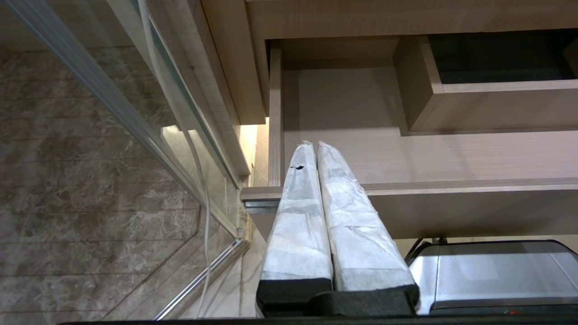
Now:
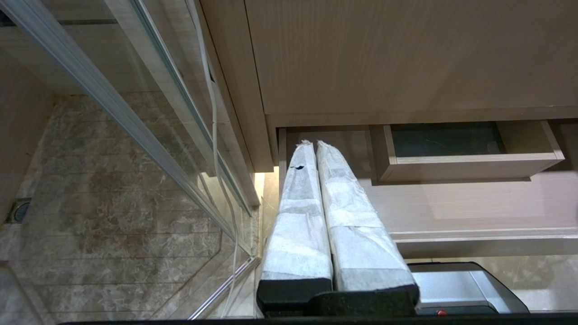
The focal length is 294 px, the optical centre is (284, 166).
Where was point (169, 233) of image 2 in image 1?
[133, 210]
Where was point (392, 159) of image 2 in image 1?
[436, 86]
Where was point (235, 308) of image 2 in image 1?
[215, 306]
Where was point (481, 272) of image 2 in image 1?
[568, 256]
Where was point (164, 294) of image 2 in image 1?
[121, 288]
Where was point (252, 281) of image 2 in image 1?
[238, 272]
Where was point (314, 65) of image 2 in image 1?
out of view
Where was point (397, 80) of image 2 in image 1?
out of view
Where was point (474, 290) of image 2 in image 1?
[560, 282]
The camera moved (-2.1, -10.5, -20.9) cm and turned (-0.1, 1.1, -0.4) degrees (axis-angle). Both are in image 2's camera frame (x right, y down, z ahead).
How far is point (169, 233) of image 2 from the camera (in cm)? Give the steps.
Match in image 1: (133, 210)
Lens distortion: small
With the camera's turn undone = (133, 210) rotated by (0.1, -1.1, 0.4) degrees = (126, 209)
Parallax in x = 126 - 169 = -43 px
Pixels from centre = 126 - 284 = -158 px
Depth = (focal length × move right - pixels from centre × move ahead) / parallax = (294 × (-2.1) - (-158) × (-20.9)) / (-43) = (-617.4 - 3302.2) / (-43) = -3919.6 / (-43) = 91.2 cm
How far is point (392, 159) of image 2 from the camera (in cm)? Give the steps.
Match in image 1: (436, 86)
Lens distortion: small
With the camera's turn undone = (436, 86) rotated by (0.1, -1.1, 0.4) degrees = (430, 87)
Parallax in y = 87 - 159 = -72 px
Pixels from centre = 87 - 166 = -79 px
Depth = (focal length × move down - pixels from centre × move ahead) / parallax = (294 × (-10.5) - (-79) × (-20.9)) / (-72) = (-3087 - 1651.1) / (-72) = -4738.1 / (-72) = 65.8 cm
